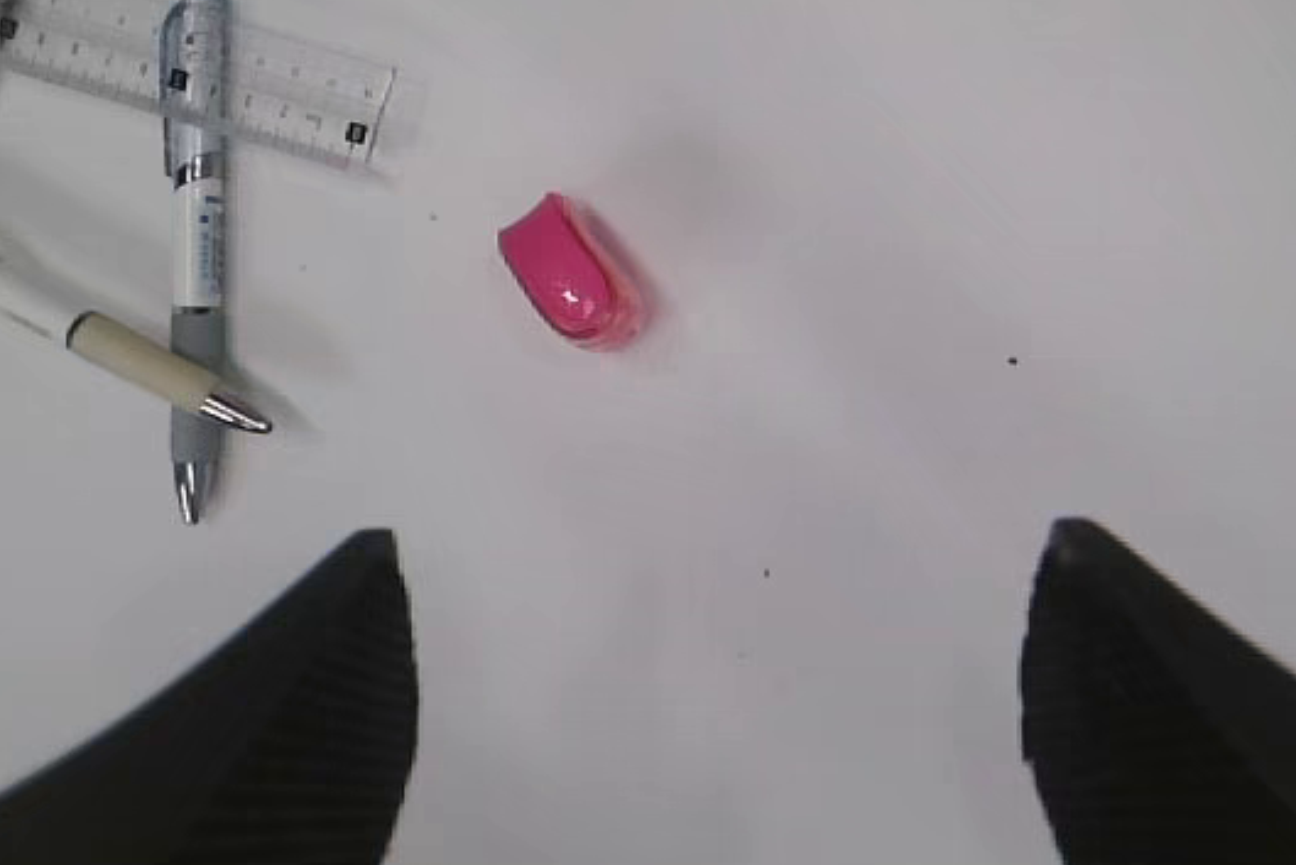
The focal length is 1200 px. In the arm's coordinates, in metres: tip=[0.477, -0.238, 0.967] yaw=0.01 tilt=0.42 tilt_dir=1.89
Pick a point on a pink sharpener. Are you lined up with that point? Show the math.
Pink sharpener: at (562, 265)
Spot straight below the gripper: (793, 385)
Gap right in the picture: about -0.052 m
Gap up in the picture: about 0.031 m
Picture right, in the arm's axes = (cos(yaw), sin(yaw)) = (cos(0.01), sin(0.01)) = (1.000, 0.010)
Picture up, in the arm's axes = (-sin(yaw), cos(yaw)) = (-0.010, 1.000)
Move = gap right * picture right + gap up * picture up = -0.052 * (1.000, 0.010) + 0.031 * (-0.010, 1.000) = (-0.052, 0.030) m
New position = tip + move = (0.477, -0.238) + (-0.052, 0.030) = (0.425, -0.208) m
Length of the move = sqrt((-0.052)^2 + 0.030^2) = 0.060 m
Lined up (within 0.02 m)? 0.060 >= 0.02, so no
